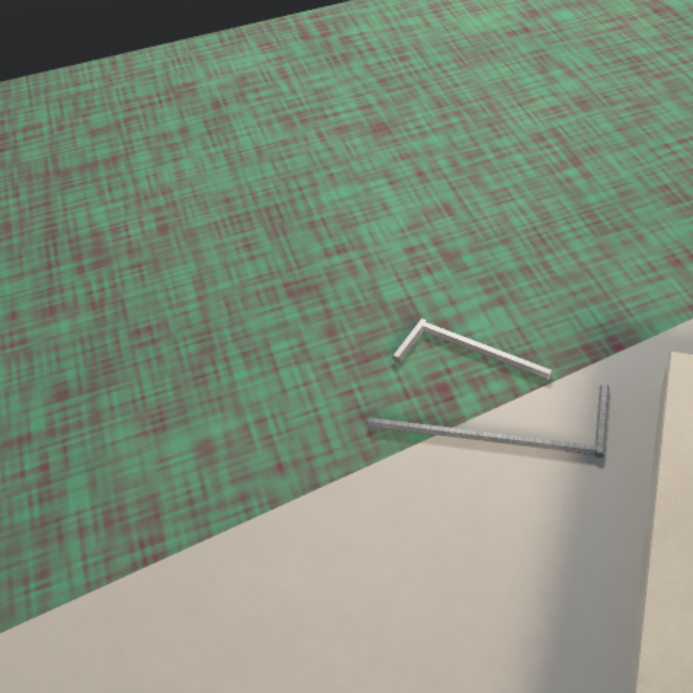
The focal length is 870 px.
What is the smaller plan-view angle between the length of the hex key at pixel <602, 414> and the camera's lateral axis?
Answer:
15°.
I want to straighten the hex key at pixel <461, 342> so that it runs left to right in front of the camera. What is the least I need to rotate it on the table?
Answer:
33°.
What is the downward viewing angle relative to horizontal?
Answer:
47°.
